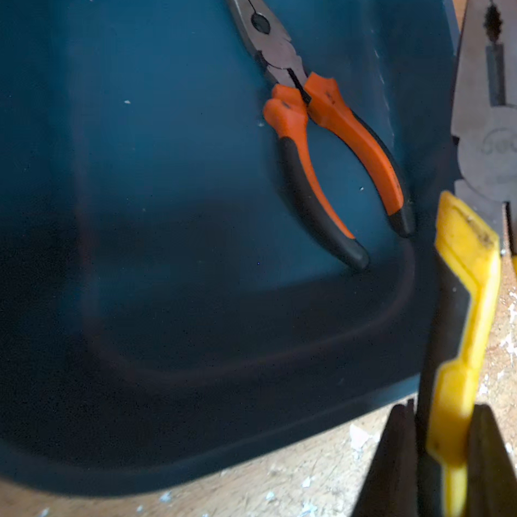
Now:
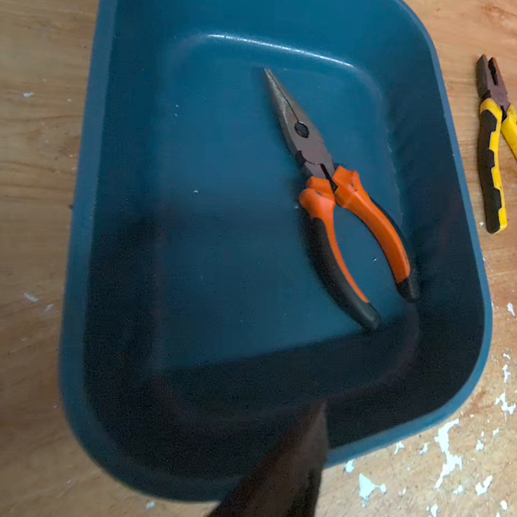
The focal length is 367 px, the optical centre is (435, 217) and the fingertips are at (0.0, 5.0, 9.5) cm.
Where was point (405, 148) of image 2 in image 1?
[396, 53]
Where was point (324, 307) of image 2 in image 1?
[299, 244]
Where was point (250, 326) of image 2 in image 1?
[208, 267]
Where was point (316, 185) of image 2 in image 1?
[282, 95]
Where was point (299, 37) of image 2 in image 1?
out of view
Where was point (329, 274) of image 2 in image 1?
[303, 204]
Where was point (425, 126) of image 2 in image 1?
[419, 26]
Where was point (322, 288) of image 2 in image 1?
[296, 222]
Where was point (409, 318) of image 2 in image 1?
[403, 256]
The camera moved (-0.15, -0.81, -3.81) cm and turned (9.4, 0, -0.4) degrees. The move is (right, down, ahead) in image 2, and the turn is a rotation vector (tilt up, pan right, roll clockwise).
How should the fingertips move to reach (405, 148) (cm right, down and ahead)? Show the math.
Same point in image 1: (396, 53)
Lens distortion: small, but non-square pixels can throw off triangulation
Depth by eye ≈ 26.7 cm
Right of the camera ≈ -2.2 cm
Down from the camera ≈ -4.7 cm
Offset = (right, down, depth) - fingertips = (-2.2, -4.7, 26.7) - (0.0, 5.0, 9.5) = (-2.2, -9.7, 17.2) cm
Between the fingers? no
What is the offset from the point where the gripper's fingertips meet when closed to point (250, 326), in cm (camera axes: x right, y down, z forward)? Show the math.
Same point in image 1: (208, 267)
Lens distortion: small
Without the rotation = (208, 267) rotated by (-9.4, 0, 0.4) degrees = (199, 329)
Parallax in x = 199 - 250 = -51 px
Pixels from centre = 199 - 435 = -236 px
Depth = (focal length * move right - pixels from centre * move ahead) / parallax = (367 * (-0.15) - (-236) * (-3.81)) / (-51) = (-55.05 - 899.16) / (-51) = -954.21 / (-51) = 18.7 cm
Right of the camera ≈ -9.4 cm
Down from the camera ≈ 5.2 cm
Offset = (right, down, depth) - fingertips = (-9.4, 5.2, 18.7) - (0.0, 5.0, 9.5) = (-9.4, 0.2, 9.2) cm
Between the fingers? no
